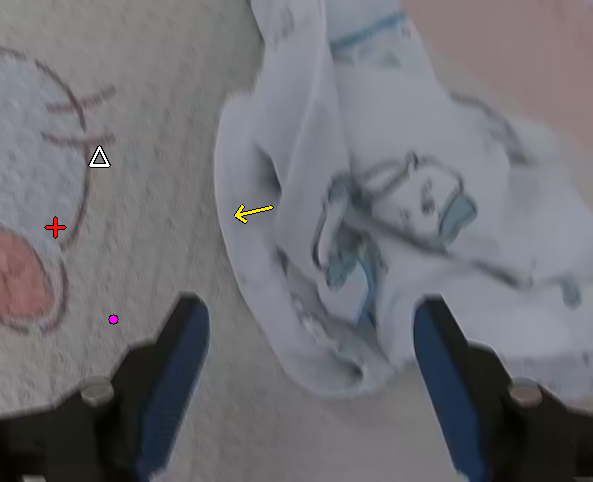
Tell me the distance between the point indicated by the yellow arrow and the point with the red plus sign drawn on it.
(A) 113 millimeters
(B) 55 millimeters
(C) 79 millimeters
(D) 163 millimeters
(C)

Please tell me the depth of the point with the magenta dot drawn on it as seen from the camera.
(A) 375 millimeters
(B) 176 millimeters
(B)

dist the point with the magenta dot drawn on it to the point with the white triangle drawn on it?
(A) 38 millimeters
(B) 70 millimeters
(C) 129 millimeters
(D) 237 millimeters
(B)

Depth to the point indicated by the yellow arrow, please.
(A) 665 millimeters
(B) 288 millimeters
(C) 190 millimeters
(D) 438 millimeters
(C)

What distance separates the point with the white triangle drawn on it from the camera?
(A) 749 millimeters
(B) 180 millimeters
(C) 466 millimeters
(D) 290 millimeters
(B)

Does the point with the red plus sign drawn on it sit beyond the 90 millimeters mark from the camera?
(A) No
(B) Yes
(B)

